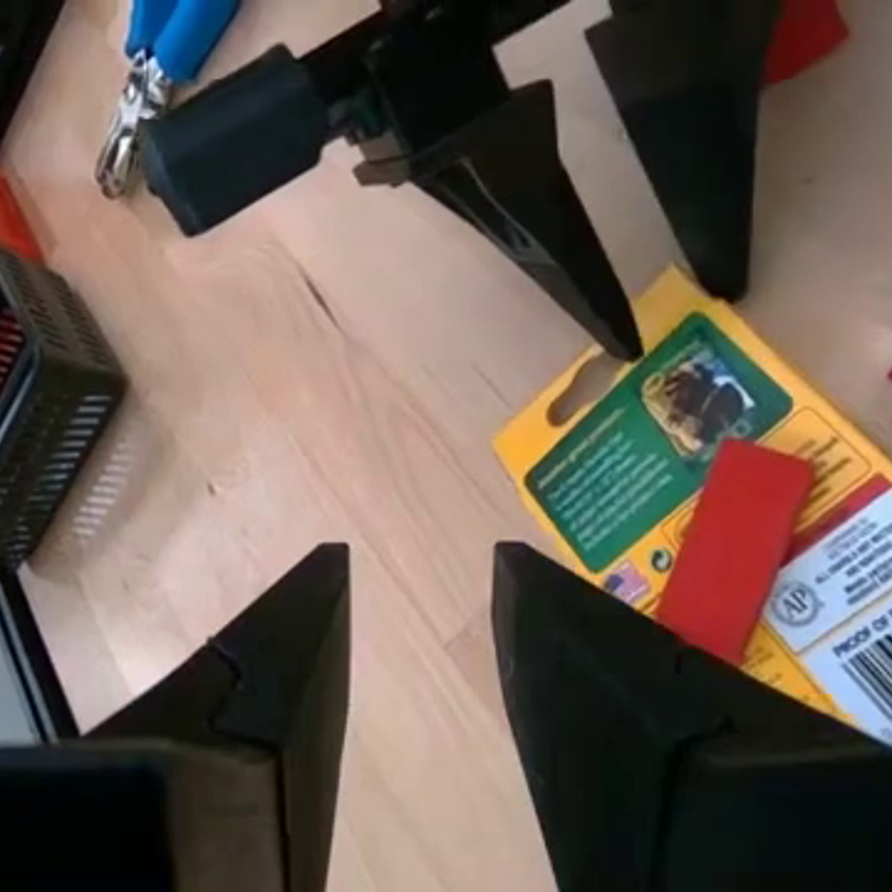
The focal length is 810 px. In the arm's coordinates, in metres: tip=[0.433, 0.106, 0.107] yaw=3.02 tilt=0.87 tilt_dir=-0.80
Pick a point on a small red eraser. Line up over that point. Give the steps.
Small red eraser: pixel (756, 484)
Spot straight below the gripper: (715, 570)
Gap right in the image ≈ 0.011 m
Gap up in the image ≈ 0.019 m
Image right, in the arm's axes = (cos(yaw), sin(yaw)) = (cos(3.02), sin(3.02)) = (-0.993, 0.121)
Image up, in the arm's axes = (-sin(yaw), cos(yaw)) = (-0.121, -0.993)
Move = gap right × image right + gap up × image up = 0.011 × (-0.993, 0.121) + 0.019 × (-0.121, -0.993) = (-0.013, -0.018) m
New position = tip + move = (0.433, 0.106) + (-0.013, -0.018) = (0.420, 0.088) m
Distance to move = √((-0.013)² + (-0.018)²) = 0.022 m
Lined up to begin with (within 0.02 m)? 0.022 ≥ 0.02, so no
